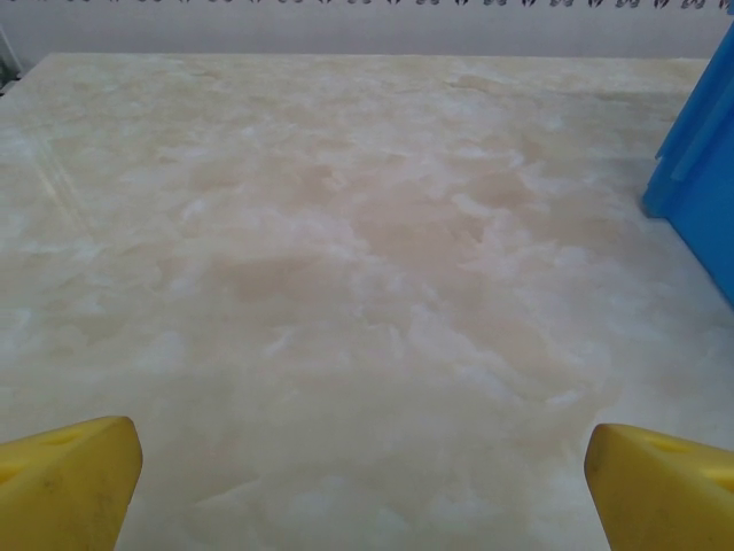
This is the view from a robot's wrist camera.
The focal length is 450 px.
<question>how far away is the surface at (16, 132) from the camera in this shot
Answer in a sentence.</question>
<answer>It's about 12.0 inches away.</answer>
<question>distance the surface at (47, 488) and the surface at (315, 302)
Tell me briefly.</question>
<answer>Straight line: 5.7 inches.</answer>
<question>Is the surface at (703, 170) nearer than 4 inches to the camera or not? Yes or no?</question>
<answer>no</answer>
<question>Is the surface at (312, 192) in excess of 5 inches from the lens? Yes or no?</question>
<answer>yes</answer>
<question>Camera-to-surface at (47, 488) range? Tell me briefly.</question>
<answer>2.6 inches from the camera.</answer>
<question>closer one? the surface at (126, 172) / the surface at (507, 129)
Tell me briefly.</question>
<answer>Should be the surface at (126, 172).</answer>
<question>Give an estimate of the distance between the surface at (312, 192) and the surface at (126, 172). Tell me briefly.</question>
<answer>4.6 inches or so.</answer>
